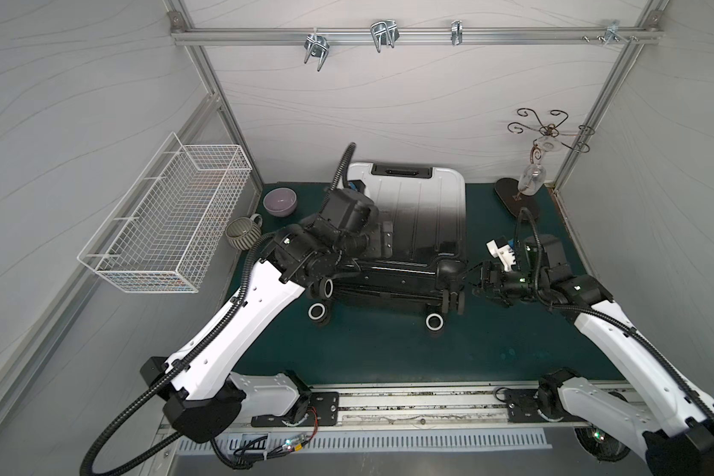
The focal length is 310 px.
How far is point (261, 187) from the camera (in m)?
1.238
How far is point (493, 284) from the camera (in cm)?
64.7
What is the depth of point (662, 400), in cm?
41.6
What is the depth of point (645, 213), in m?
0.840
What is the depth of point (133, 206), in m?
0.641
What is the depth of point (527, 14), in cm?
81.8
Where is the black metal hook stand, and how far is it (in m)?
(520, 205), 1.168 m
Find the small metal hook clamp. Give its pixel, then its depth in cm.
(456, 36), 79.6 cm
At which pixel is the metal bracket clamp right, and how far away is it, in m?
(613, 32), 0.783 m
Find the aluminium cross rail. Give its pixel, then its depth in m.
(179, 36), 0.788 m
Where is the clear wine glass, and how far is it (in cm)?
(533, 178), 100.3 cm
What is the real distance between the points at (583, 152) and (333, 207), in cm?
103.1
